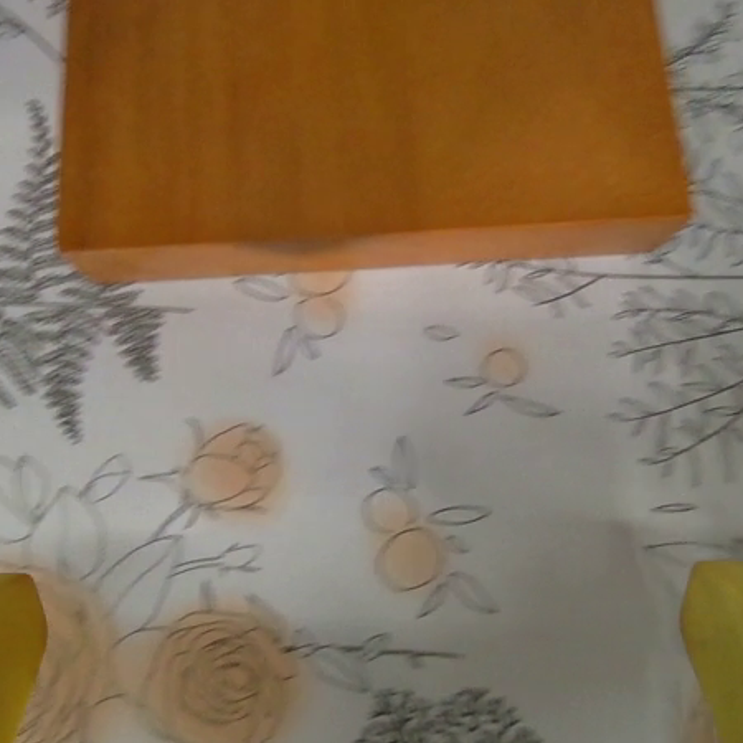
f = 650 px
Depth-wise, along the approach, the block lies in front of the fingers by 63 mm.
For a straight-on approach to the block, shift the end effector 1 mm to the right and 61 mm up.
